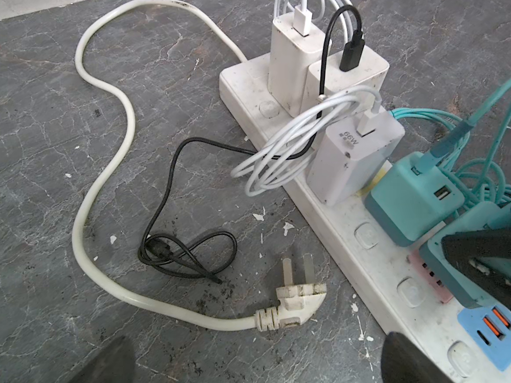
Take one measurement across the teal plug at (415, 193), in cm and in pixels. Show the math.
Actual size ≈ 4.9 cm
Edges: (379, 223), (442, 173)
Apparent size = √((442 − 379)² + (223 − 173)²) = 80 px
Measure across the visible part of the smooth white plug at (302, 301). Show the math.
Actual size ≈ 2.9 cm
Edges: (277, 288), (317, 309)
Apparent size = √((317 − 277)² + (309 − 288)²) = 45 px
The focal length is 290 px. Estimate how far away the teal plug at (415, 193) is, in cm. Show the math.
Depth = focal length × actual size ÷ apparent size = 290 × 4.9 ÷ 80 = 17.8 cm
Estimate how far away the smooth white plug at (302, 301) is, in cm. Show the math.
Depth = focal length × actual size ÷ apparent size = 290 × 2.9 ÷ 45 = 18.7 cm
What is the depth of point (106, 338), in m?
0.191
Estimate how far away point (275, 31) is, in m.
0.218
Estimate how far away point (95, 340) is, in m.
0.190
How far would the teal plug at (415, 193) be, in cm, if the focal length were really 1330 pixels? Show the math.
Depth = focal length × actual size ÷ apparent size = 1330 × 4.9 ÷ 80 = 81.5 cm
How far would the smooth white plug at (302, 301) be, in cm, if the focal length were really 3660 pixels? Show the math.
Depth = focal length × actual size ÷ apparent size = 3660 × 2.9 ÷ 45 = 235.9 cm
